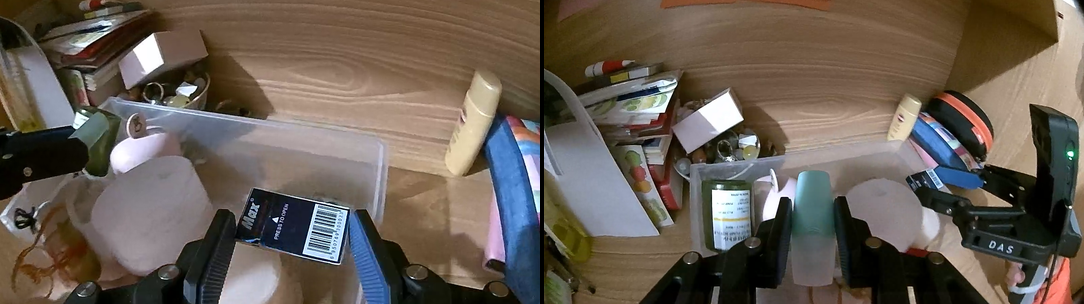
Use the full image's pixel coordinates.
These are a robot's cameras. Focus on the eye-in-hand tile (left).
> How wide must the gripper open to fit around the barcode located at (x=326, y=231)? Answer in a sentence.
The true width of the barcode located at (x=326, y=231) is 1.5 cm.
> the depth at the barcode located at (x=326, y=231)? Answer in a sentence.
The camera is separated from the barcode located at (x=326, y=231) by 11.8 cm.
